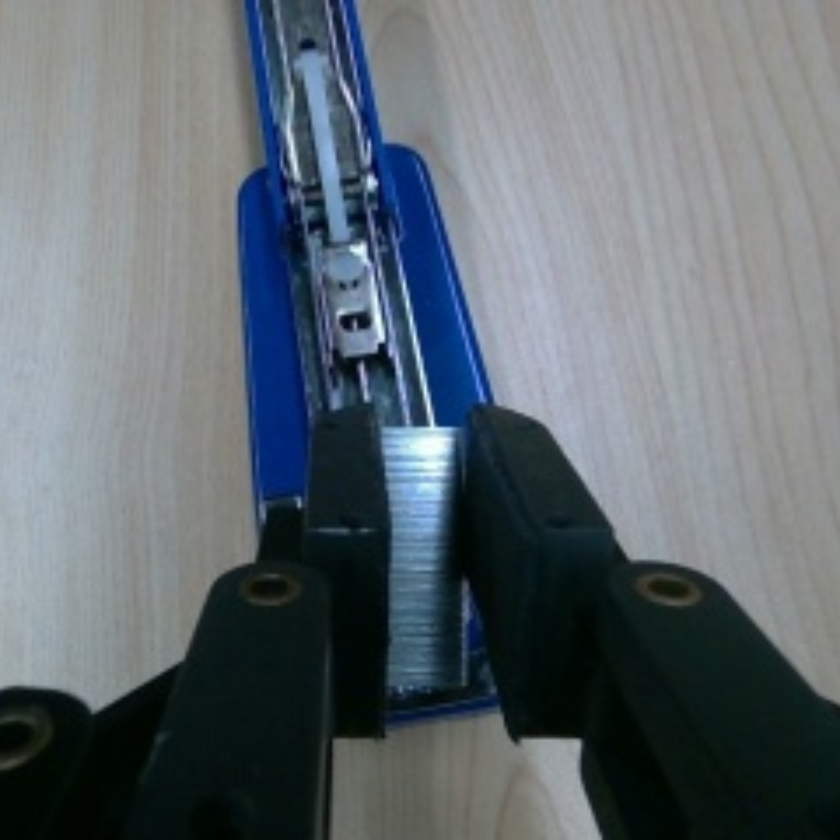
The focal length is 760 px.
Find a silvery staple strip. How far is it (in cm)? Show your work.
Position in the image: (421, 526)
Opposite edges: (420, 427), (428, 690)
Size in the image = √((428 - 420)² + (690 - 427)²) = 263 px
True size ≈ 3.3 cm
Distance from the camera = focal length · true size / size in the image = 760 · 3.3 / 263 = 9.5 cm
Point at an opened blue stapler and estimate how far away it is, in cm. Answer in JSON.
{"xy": [358, 278], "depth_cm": 15.5}
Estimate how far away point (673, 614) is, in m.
0.066
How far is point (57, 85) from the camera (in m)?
0.214
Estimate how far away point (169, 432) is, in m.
0.183
